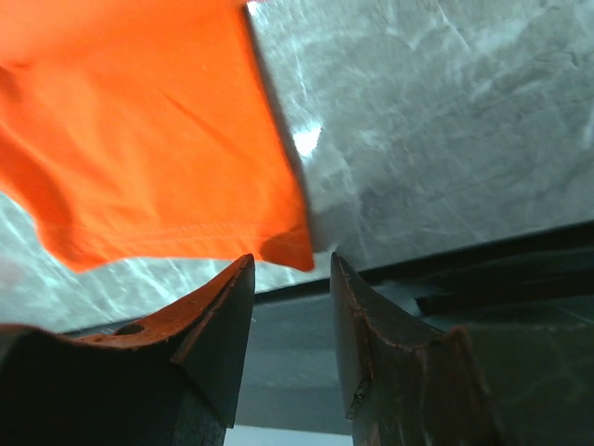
What distance along the pointing axis separates the jaws from the orange cloth seen at (141, 149), in metres?
about 0.039 m
Relative to the TCP, is the orange cloth seen at (141, 149) off to the right? (Y/N)
N
